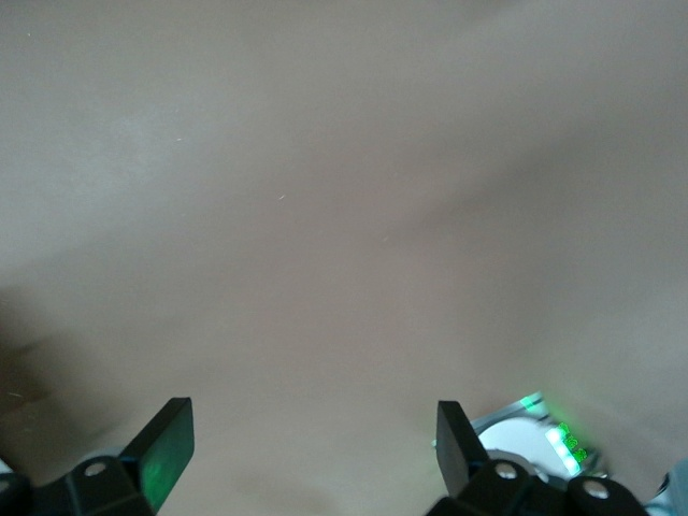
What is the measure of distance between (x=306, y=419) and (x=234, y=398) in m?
0.121

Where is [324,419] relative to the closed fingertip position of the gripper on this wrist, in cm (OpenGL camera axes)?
(-2.6, -20.2, -51.4)

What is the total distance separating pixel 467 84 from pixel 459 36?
5.7cm

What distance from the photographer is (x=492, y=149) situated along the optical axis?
1.832 feet

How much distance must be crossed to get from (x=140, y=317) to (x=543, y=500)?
1.975 ft

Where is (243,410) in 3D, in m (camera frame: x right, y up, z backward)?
(-0.164, -0.239, -0.658)

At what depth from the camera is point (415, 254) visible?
0.598 metres

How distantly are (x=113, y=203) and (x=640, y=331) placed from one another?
0.818 metres

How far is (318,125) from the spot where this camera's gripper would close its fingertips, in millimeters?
434

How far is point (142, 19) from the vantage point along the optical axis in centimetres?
47.6

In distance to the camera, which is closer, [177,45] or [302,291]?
[177,45]

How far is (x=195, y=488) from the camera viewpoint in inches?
27.59

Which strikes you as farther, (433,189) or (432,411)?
(432,411)

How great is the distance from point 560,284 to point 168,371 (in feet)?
2.005

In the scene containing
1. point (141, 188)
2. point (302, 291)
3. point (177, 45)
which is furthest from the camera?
point (302, 291)

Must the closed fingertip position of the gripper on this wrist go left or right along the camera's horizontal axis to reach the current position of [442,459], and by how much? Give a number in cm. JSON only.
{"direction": "right", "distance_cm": 4.3}

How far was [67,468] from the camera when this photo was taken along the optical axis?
664 mm

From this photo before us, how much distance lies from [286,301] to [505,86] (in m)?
0.414

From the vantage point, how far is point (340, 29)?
0.497m

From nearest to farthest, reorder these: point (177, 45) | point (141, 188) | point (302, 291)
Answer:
point (177, 45) < point (141, 188) < point (302, 291)

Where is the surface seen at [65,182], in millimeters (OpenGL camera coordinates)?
(-360, 99, -526)

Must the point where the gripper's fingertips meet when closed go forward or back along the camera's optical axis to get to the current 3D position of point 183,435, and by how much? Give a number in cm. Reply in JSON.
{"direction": "back", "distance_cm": 2.1}

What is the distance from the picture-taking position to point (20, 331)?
0.585 metres

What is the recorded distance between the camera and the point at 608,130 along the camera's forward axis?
563 millimetres

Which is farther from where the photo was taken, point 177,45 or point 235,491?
point 235,491

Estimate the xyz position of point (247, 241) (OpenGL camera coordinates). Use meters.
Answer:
(-0.136, 0.025, -0.571)

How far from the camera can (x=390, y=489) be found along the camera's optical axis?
2.422 feet
